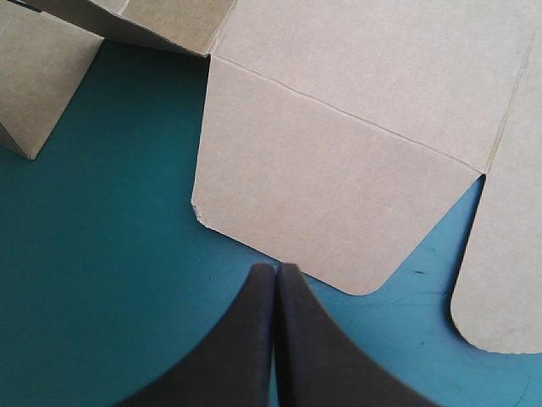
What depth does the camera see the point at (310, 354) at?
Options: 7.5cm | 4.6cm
7.5cm
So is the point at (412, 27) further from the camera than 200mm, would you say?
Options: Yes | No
Yes
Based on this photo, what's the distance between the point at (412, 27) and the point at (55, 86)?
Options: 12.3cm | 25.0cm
25.0cm
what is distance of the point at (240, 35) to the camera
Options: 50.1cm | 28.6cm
28.6cm
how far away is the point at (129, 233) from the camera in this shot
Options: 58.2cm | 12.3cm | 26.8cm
26.8cm
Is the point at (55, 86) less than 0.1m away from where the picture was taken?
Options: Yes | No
No
